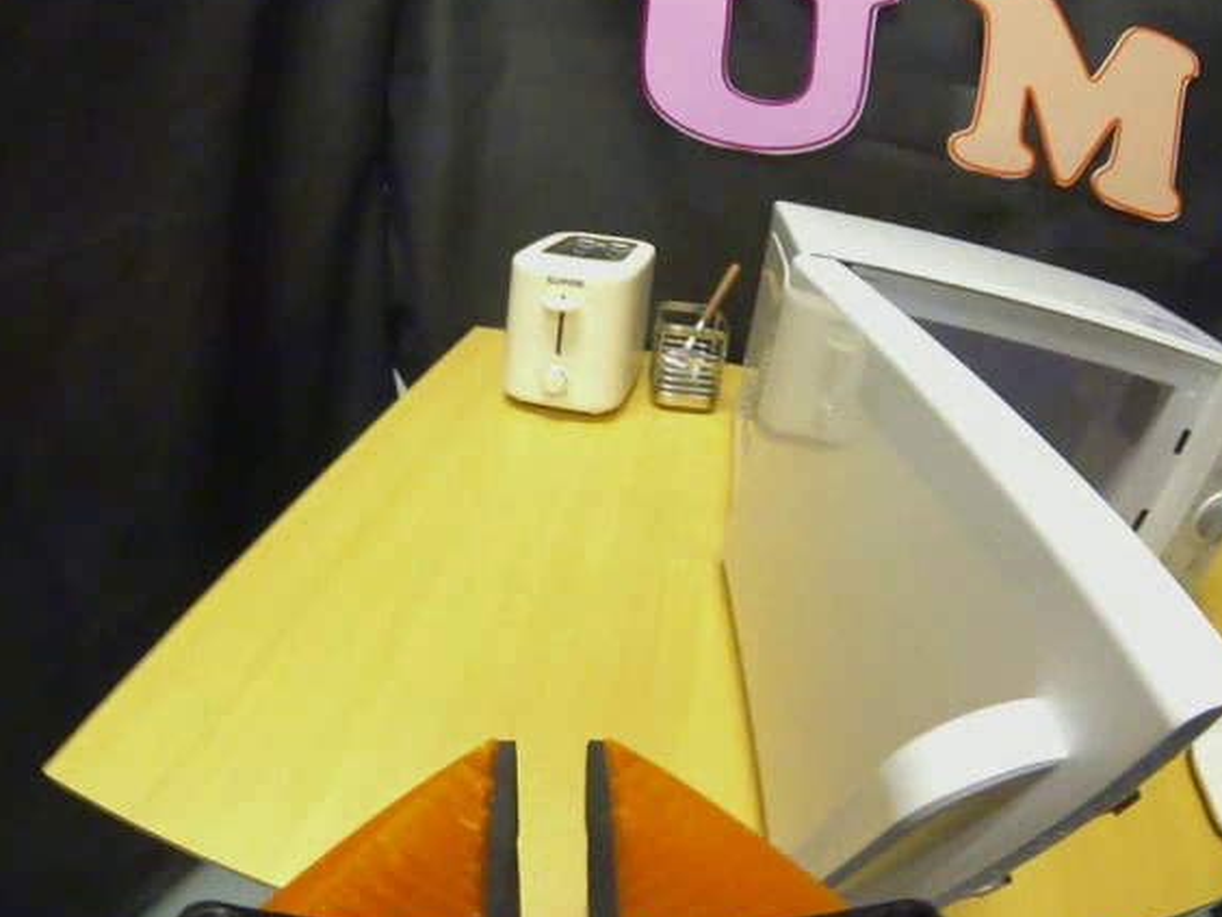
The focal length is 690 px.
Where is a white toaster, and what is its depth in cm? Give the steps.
Pixel: (579, 317)
Edge pixels: (508, 314), (647, 332)
Size in the image = √((647 - 508)² + (332 - 314)²) = 140 px
Physical size ≈ 13.4 cm
Distance = focal length × physical size / size in the image = 690 × 13.4 / 140 = 66.0 cm
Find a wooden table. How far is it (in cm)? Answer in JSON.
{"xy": [464, 590], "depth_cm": 43.7}
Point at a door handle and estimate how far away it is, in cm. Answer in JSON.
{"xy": [954, 753], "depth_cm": 11.9}
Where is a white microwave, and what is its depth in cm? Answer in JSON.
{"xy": [1112, 393], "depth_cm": 38.8}
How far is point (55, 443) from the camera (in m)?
0.470
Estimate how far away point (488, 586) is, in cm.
44.4
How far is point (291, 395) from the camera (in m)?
0.797
